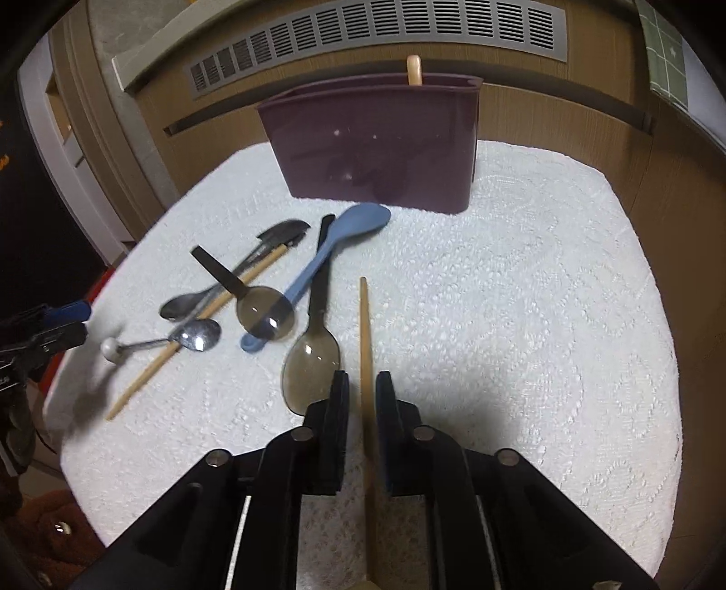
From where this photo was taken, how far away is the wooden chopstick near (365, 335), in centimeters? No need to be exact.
approx. 15 centimeters
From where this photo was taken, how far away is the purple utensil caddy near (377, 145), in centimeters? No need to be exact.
approx. 18 centimeters
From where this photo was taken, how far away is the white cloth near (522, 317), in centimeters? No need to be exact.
approx. 14 centimeters
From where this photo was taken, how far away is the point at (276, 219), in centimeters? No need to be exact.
approx. 24 centimeters
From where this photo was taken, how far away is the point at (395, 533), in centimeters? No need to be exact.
approx. 9 centimeters
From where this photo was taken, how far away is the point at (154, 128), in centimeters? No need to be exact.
approx. 40 centimeters
